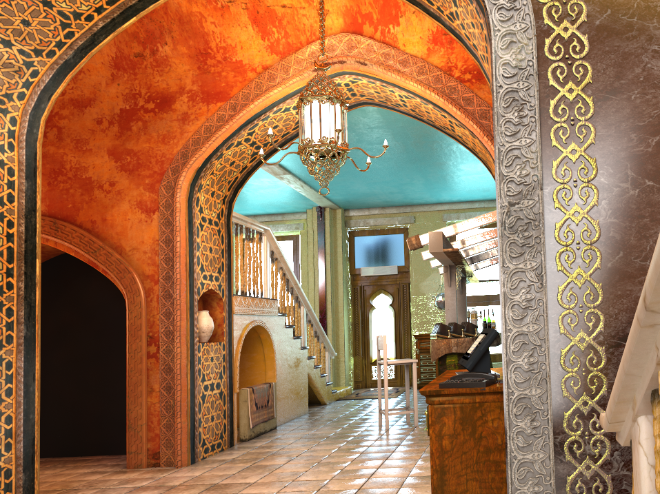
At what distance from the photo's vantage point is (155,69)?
298 inches

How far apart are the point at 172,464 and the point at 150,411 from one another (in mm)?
641

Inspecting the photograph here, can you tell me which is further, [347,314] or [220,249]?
[347,314]

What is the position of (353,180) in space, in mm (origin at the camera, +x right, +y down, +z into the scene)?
(466, -1332, 12129)

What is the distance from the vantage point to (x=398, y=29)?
668 centimetres

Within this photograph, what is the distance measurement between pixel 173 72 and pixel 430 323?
8559 millimetres

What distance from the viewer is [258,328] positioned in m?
9.16

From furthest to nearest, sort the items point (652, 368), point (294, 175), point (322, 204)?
point (322, 204), point (294, 175), point (652, 368)

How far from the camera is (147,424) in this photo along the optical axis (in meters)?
7.11

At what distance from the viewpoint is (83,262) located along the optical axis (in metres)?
8.56

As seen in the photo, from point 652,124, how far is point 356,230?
39.6ft

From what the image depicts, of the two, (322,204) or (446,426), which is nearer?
(446,426)

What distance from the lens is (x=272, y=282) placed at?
985 cm

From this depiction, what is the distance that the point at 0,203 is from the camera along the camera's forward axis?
16.3ft

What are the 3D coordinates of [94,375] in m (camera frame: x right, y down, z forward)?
(-2.88, 1.67, 8.30)

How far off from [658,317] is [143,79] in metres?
7.19

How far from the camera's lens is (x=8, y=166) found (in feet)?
16.7

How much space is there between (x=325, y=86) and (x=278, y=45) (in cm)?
155

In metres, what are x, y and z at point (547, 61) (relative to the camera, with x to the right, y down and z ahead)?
(1.17, -1.04, 3.16)

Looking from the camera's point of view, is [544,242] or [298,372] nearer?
[544,242]

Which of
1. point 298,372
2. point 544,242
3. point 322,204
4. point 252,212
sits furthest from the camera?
point 252,212

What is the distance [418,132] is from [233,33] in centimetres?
320

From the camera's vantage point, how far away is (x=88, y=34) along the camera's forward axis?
17.0 feet
